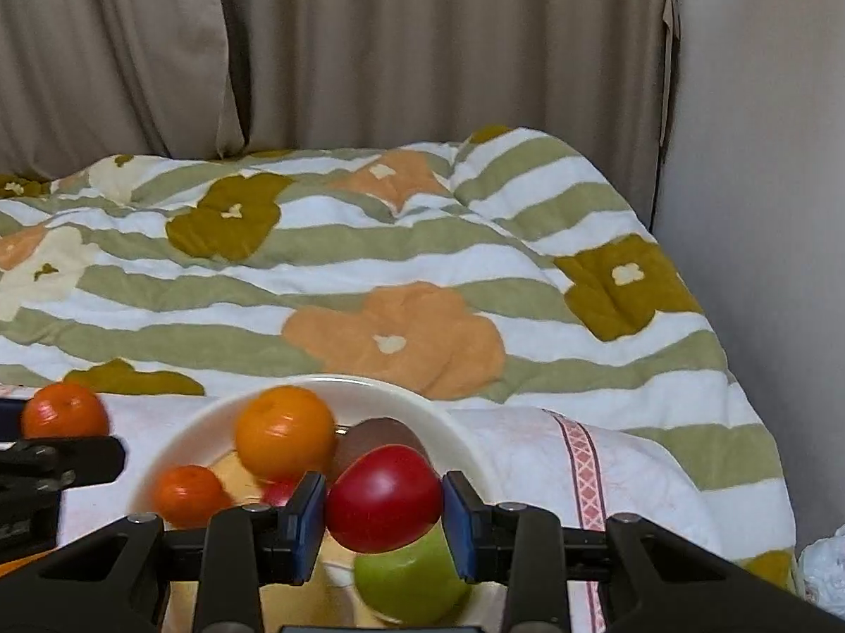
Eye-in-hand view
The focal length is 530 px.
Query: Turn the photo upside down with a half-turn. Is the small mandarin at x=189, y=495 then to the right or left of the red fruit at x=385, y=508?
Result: right
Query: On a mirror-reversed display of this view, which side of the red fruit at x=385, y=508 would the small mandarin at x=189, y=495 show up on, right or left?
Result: right
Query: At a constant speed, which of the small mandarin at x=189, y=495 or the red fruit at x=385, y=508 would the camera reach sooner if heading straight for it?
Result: the red fruit
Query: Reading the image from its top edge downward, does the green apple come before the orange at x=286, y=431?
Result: no
